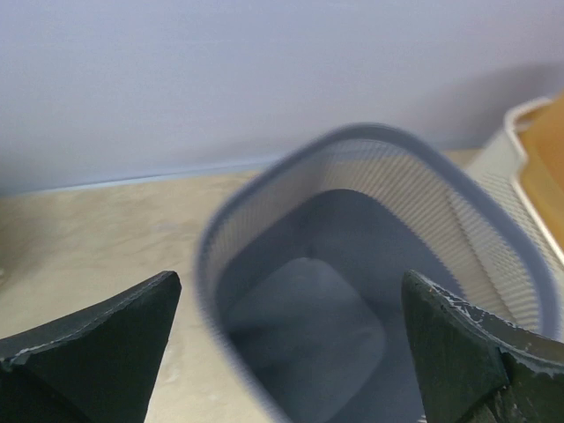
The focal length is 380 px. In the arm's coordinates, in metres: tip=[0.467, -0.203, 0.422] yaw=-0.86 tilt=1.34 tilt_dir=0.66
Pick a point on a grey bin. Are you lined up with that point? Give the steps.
Grey bin: at (366, 211)
Where the gripper would land if it went straight down: (238, 377)
Gap right in the picture ≈ 0.122 m
Gap up in the picture ≈ 0.164 m
Picture right, in the arm's axes = (cos(yaw), sin(yaw)) = (cos(-0.86), sin(-0.86)) = (0.652, -0.758)
Picture up, in the arm's axes = (-sin(yaw), cos(yaw)) = (0.758, 0.652)
Move = gap right · picture right + gap up · picture up = 0.122 · (0.652, -0.758) + 0.164 · (0.758, 0.652) = (0.204, 0.014) m
Goal = tip + move = (0.467, -0.203) + (0.204, 0.014) = (0.671, -0.189) m
Length of the move = √(0.204² + 0.014²) = 0.204 m
Lined up (within 0.02 m)? 0.204 ≥ 0.02, so no
